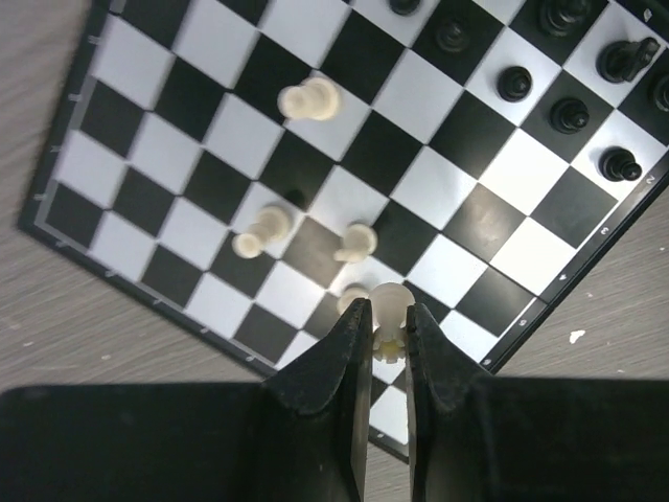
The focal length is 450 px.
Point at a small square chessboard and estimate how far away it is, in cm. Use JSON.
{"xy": [444, 162], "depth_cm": 22.3}
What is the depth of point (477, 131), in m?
0.217
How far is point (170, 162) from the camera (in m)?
0.237
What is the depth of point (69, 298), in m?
0.293
